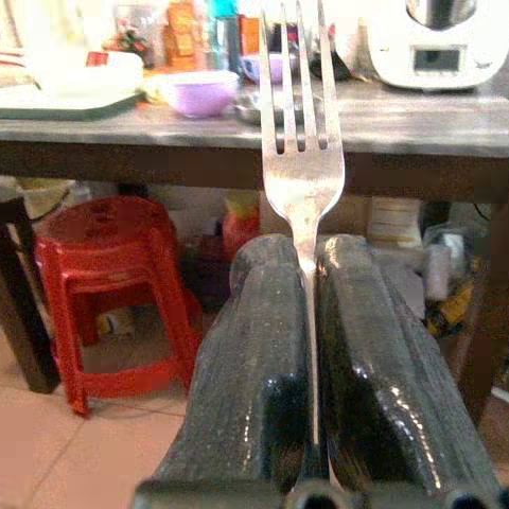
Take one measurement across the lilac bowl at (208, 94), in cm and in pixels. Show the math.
True size ~ 12.7 cm
Opposite edges: (162, 94), (235, 94)
Apparent size = 235 - 162 = 73 px
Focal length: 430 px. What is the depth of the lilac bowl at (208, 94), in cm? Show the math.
Distance from the camera = focal length * true size / apparent size = 430 * 12.7 / 73 = 74.8 cm
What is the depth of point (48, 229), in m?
0.96
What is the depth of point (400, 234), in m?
1.22
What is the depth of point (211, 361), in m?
0.06
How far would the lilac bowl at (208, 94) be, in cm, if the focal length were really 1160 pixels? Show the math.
Distance from the camera = focal length * true size / apparent size = 1160 * 12.7 / 73 = 201.8 cm
